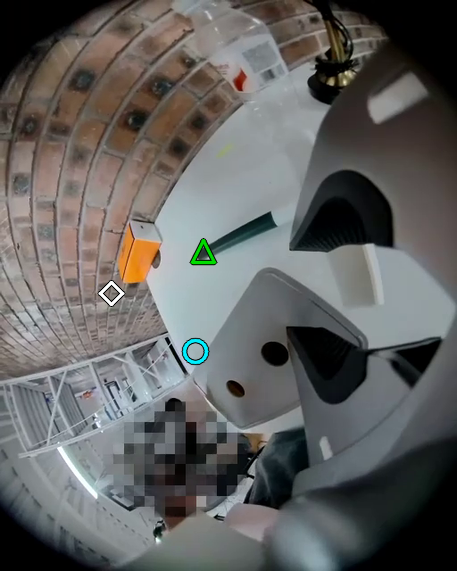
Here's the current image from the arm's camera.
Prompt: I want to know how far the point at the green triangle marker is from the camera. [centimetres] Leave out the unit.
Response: 23.0

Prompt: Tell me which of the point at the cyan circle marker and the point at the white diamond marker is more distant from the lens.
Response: point at the white diamond marker

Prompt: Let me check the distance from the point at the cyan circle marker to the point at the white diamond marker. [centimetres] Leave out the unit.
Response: 46.7

